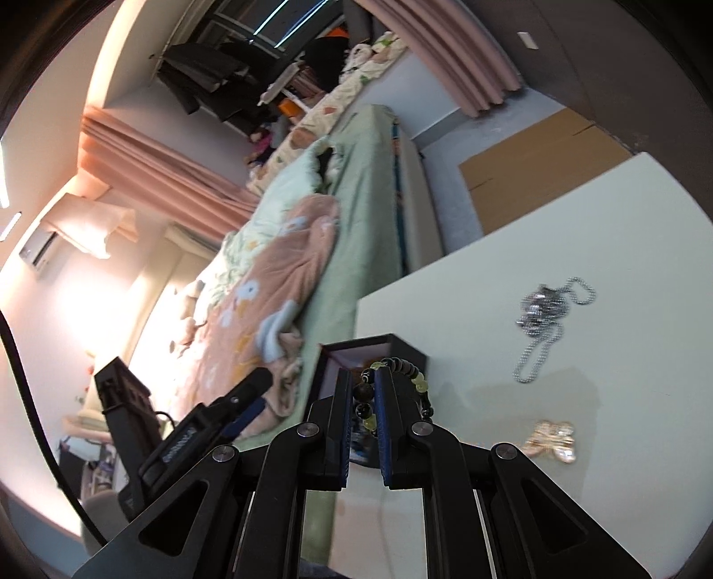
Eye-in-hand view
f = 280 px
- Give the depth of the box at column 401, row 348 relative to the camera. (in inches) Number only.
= 9.3
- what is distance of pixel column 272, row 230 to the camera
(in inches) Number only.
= 33.4
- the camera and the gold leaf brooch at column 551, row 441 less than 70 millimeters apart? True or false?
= false
